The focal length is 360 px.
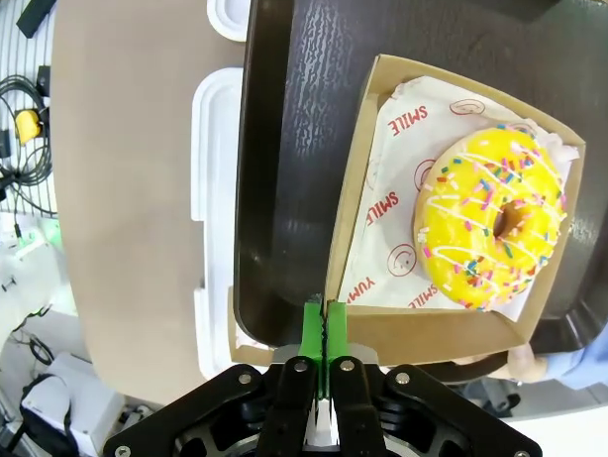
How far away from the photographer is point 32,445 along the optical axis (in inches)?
89.31

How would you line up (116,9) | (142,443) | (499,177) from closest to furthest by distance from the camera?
(142,443) < (499,177) < (116,9)

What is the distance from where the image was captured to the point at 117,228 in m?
0.461

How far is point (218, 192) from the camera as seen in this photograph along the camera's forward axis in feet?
1.391

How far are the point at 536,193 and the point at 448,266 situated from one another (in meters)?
0.060

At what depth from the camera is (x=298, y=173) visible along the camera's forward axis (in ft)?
0.716

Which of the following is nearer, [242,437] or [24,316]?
[242,437]

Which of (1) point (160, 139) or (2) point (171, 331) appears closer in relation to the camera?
(1) point (160, 139)

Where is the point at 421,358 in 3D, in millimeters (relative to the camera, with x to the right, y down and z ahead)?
(63, 70, 178)

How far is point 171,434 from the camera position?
7.9 centimetres

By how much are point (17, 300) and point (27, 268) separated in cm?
7.4

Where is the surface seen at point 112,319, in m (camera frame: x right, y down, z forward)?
(-0.317, 0.149, 0.522)

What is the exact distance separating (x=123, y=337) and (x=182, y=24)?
486mm

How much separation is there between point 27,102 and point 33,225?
0.854ft

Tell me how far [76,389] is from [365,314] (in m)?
2.061

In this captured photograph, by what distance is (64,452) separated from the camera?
1338mm

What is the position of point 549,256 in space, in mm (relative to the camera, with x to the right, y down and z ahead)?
(138, 15, 169)

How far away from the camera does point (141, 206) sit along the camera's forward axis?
0.447 meters

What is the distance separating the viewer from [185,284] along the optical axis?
484 millimetres

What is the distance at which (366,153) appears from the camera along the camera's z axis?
0.156 metres

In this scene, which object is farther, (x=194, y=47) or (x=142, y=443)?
(x=194, y=47)

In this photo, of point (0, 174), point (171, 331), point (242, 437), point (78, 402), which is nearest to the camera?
point (242, 437)

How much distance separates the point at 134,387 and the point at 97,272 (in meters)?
0.248
